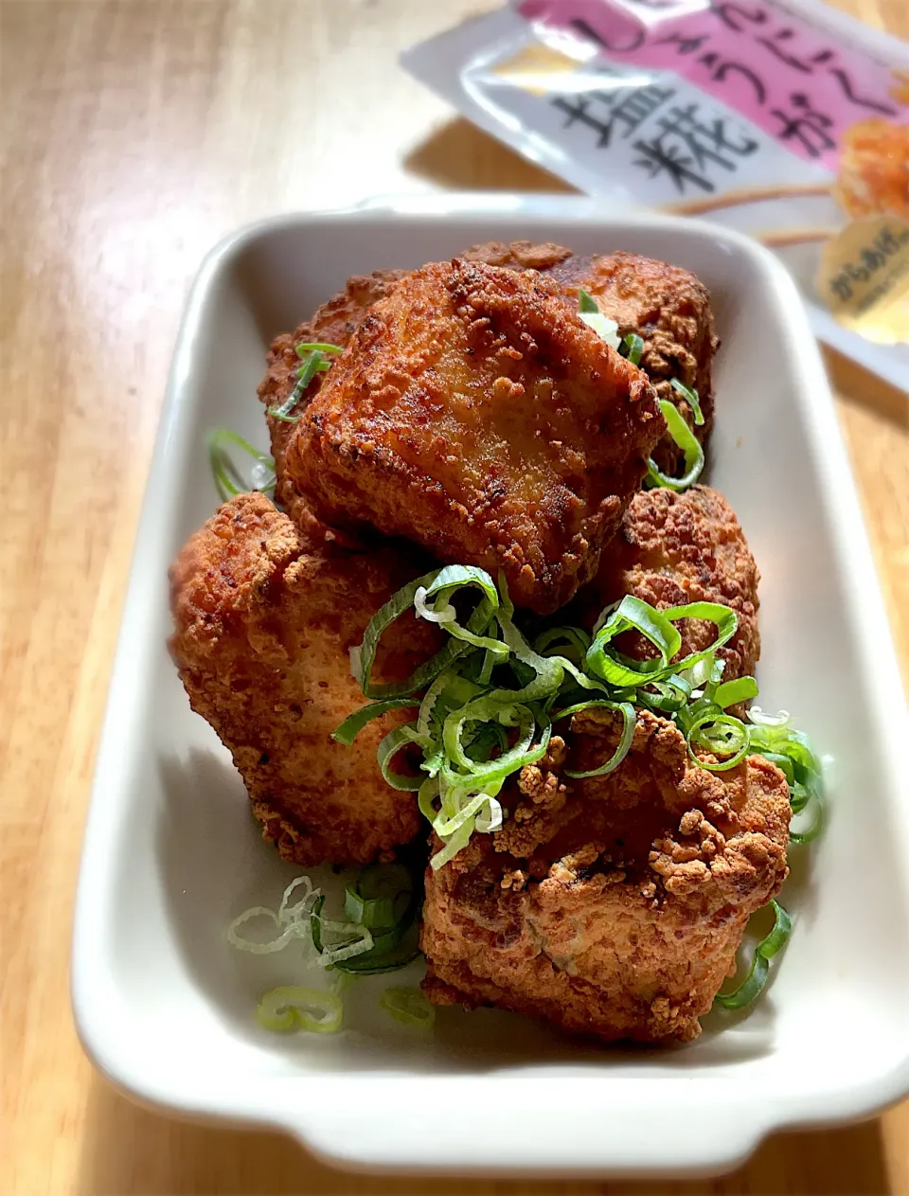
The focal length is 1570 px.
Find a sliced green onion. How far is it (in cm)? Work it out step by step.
Location: (453, 628)
Opposite edges: (360, 685), (490, 578)
Size in the image = sqrt((490 - 360)^2 + (685 - 578)^2) = 168 px
True size ≈ 2.5 cm
Depth = focal length * true size / size in the image = 1570 * 2.5 / 168 = 23.4 cm
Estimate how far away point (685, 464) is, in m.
0.288
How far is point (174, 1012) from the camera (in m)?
0.232
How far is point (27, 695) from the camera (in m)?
0.304
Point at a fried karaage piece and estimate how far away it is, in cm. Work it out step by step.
Location: (478, 428)
Opposite edges: (328, 374), (636, 482)
Size in the image = sqrt((636 - 328)^2 + (482 - 374)^2) = 326 px
True size ≈ 4.9 cm
Depth = focal length * true size / size in the image = 1570 * 4.9 / 326 = 23.6 cm
